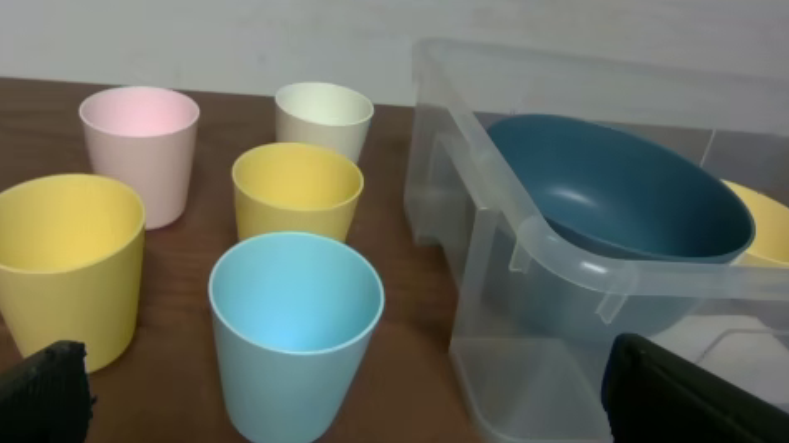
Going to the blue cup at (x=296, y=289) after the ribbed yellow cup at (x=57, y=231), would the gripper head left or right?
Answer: right
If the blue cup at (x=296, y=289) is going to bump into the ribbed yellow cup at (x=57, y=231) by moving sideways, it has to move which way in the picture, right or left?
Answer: left
